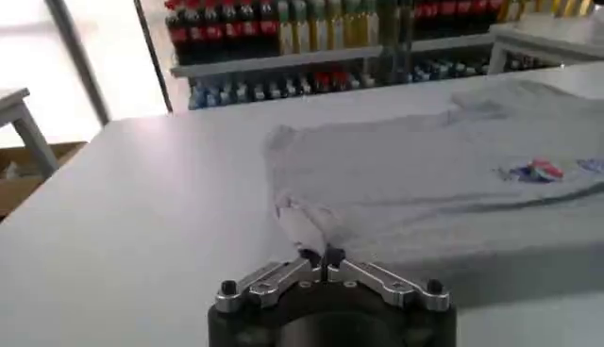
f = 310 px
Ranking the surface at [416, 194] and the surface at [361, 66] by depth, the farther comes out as the surface at [361, 66].
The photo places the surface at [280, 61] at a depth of 129.5 centimetres.
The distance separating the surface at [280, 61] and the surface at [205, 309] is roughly 120.9 centimetres.
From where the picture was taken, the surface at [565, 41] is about 90.3 centimetres away.
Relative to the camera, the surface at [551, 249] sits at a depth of 24.1 centimetres.
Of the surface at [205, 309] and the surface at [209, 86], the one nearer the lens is the surface at [205, 309].
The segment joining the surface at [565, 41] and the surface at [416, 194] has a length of 97.1 centimetres.
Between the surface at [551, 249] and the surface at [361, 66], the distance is 144.8 centimetres.
